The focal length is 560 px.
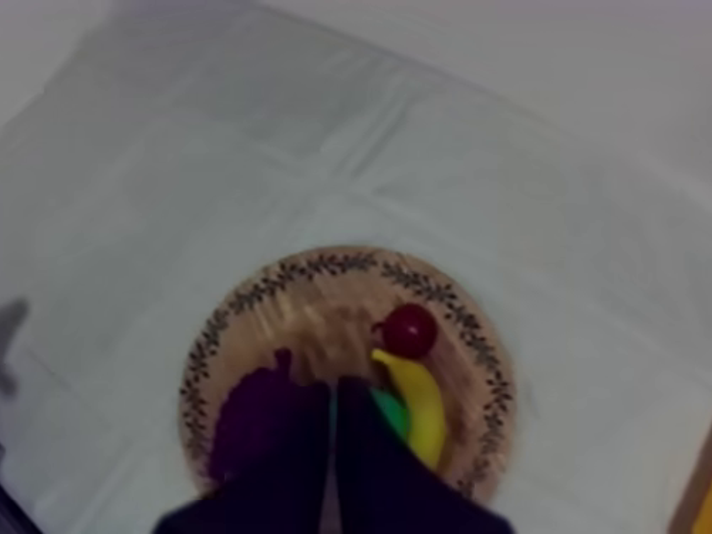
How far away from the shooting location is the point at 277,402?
0.44 meters

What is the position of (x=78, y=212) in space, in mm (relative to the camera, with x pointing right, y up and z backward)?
(-326, 65, -591)

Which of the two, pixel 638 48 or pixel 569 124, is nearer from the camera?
pixel 638 48

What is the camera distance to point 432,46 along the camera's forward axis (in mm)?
617

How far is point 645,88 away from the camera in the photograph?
502mm

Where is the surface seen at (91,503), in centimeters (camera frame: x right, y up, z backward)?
(-25.5, -22.9, -45.5)

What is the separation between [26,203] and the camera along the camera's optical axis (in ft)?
1.98

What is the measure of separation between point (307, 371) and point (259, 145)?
0.26 m

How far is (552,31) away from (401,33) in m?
0.19

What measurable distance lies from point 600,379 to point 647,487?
0.372 feet

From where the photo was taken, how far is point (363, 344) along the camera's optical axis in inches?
19.67

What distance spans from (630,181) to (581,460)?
297 mm

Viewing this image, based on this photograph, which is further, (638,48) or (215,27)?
(215,27)

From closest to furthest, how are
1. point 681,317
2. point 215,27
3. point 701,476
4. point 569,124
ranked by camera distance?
point 701,476
point 681,317
point 569,124
point 215,27

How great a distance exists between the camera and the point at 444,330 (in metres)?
0.49

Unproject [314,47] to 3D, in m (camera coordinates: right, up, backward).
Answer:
(-0.051, 0.272, -0.646)

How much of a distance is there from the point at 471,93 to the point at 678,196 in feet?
0.85

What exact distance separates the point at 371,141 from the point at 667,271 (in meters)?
0.34

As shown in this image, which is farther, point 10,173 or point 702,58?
point 10,173

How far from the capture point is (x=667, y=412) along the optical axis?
1.468 ft

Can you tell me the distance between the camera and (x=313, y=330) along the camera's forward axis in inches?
20.03

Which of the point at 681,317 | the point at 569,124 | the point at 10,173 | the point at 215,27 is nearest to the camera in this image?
the point at 681,317

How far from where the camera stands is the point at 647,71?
492mm
